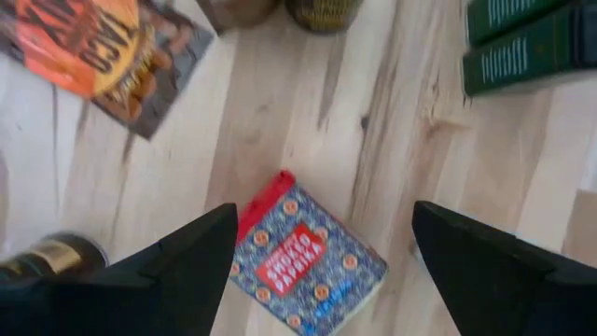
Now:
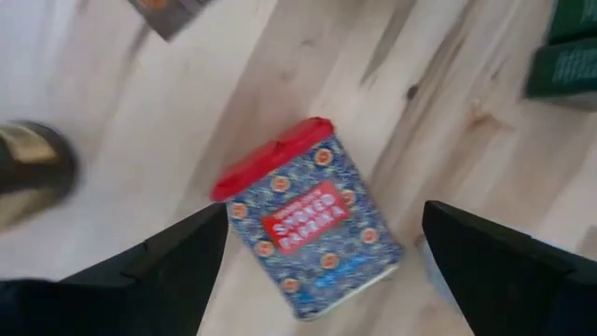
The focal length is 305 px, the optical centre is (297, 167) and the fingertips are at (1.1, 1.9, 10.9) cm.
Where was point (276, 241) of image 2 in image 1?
[271, 285]
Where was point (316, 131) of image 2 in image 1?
[279, 186]
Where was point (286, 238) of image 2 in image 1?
[280, 281]
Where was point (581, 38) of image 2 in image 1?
[496, 39]
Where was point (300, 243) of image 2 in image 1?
[293, 282]
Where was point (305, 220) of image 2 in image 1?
[291, 263]
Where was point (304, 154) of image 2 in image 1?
[273, 208]
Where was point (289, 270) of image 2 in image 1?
[289, 307]
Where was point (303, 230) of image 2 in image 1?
[292, 271]
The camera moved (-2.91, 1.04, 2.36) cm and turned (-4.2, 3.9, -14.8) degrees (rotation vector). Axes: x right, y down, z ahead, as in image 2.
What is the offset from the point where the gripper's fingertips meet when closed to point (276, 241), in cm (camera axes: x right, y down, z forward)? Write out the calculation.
Match in image 1: (271, 285)
Lens distortion: small
With the camera's turn undone = (271, 285) rotated by (4.2, -3.9, 14.8) degrees = (225, 248)
Disparity in x = 225 − 276 = -51 px
Pixels from centre = 225 − 297 = -72 px
Depth = (focal length × move right − pixels from centre × move ahead) ÷ disparity = (305 × (-2.91) − (-72) × 2.36) ÷ (-51) = (-887.55 − (-169.92)) ÷ (-51) = -717.63 ÷ (-51) = 14.1 cm
Right of the camera = (x − centre x) × depth ÷ focal length = (276 − 297) × 14.1 ÷ 305 = -1.0 cm
Down from the camera = (y − centre y) × depth ÷ focal length = (241 − 167) × 14.1 ÷ 305 = 3.4 cm
Offset = (right, down, depth) − fingertips = (-1.0, 3.4, 14.1) − (1.1, 1.9, 10.9) = (-2.1, 1.5, 3.2) cm
If I closed now, would that point be between the fingertips? no
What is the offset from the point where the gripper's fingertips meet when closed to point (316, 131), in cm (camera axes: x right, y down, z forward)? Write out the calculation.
Match in image 1: (279, 186)
Lens distortion: small
With the camera's turn undone = (279, 186) rotated by (4.2, -3.9, 14.8) degrees = (257, 156)
Disparity in x = 257 − 316 = -59 px
Pixels from centre = 257 − 297 = -40 px
Depth = (focal length × move right − pixels from centre × move ahead) ÷ disparity = (305 × (-2.91) − (-40) × 2.36) ÷ (-59) = (-887.55 − (-94.4)) ÷ (-59) = -793.15 ÷ (-59) = 13.4 cm
Right of the camera = (x − centre x) × depth ÷ focal length = (316 − 297) × 13.4 ÷ 305 = 0.8 cm
Down from the camera = (y − centre y) × depth ÷ focal length = (131 − 167) × 13.4 ÷ 305 = -1.6 cm
Offset = (right, down, depth) − fingertips = (0.8, -1.6, 13.4) − (1.1, 1.9, 10.9) = (-0.3, -3.5, 2.5) cm
If I closed now, would that point be between the fingertips? no
